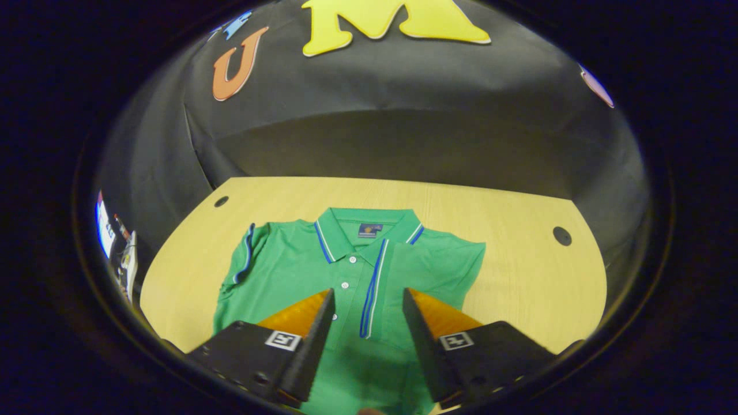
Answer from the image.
The wooden table at (x=519, y=276): more than 20 inches from the lens or not? (yes/no)
No.

What depth would a depth sensor at the camera report for the green polo shirt at (x=300, y=271)? Measure in inches. Just the number.
9.1

How far back from the lens is the surface at (x=260, y=174)? Measure in inches. Just the number.
20.0

Estimate how far from the lens the surface at (x=369, y=202) is. Measure in inches. Just the number.
13.9

If I drew a straight line from the wooden table at (x=519, y=276) to the green polo shirt at (x=300, y=271), how long would it be? Measure in inches. Just the number.
12.3

Of the surface at (x=313, y=240) and the surface at (x=256, y=128), which one is farther from the camera?
surface at (x=256, y=128)

